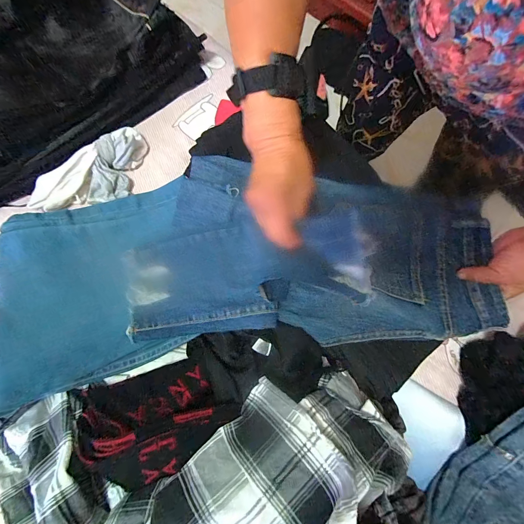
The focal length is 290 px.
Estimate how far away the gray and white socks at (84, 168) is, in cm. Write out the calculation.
Edge pixels: (27, 208), (144, 137)
True size ≈ 22.0 cm
Size in pixels = √((144 - 27)² + (208 - 137)²) = 137 px
Depth = focal length · true size / size in pixels = 290 · 22.0 / 137 = 46.6 cm
